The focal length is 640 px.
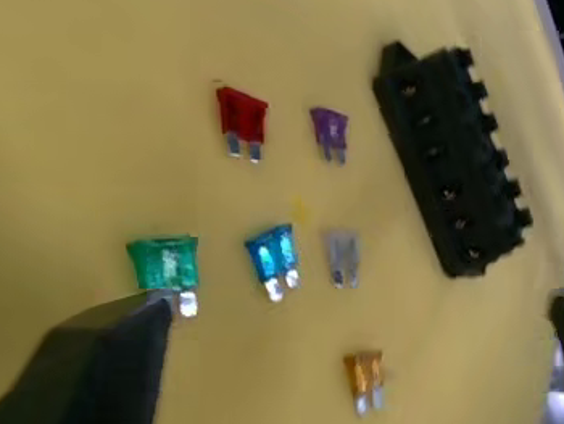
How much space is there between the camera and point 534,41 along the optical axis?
0.579m

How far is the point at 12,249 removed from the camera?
112mm

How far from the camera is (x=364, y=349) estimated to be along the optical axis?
0.645 feet

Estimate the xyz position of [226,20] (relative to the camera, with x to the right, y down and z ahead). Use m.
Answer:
(-0.016, -0.055, 0.186)

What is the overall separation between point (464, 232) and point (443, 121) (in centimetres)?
4.9

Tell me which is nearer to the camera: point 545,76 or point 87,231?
point 87,231

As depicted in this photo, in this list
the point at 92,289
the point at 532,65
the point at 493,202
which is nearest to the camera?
the point at 92,289

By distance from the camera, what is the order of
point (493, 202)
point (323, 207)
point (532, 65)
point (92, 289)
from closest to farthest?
1. point (92, 289)
2. point (323, 207)
3. point (493, 202)
4. point (532, 65)

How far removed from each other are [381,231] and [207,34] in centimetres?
9.6

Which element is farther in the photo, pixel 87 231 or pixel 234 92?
pixel 234 92

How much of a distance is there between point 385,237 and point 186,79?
4.05 inches

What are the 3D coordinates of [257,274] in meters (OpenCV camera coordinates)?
(-0.006, 0.016, 0.165)

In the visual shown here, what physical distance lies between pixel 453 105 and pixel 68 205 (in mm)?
177

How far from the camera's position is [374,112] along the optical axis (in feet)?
0.849

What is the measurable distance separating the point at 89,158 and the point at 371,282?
0.112 metres

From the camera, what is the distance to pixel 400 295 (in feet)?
0.749

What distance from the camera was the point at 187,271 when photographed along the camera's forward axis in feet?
0.469

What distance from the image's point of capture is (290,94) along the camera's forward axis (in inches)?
8.10

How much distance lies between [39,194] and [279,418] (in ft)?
0.255

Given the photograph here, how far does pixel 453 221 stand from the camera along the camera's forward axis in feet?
0.884

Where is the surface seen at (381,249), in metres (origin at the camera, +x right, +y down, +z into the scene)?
(0.036, 0.013, 0.226)

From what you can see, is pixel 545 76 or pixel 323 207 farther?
pixel 545 76

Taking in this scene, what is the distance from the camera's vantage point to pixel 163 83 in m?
0.157
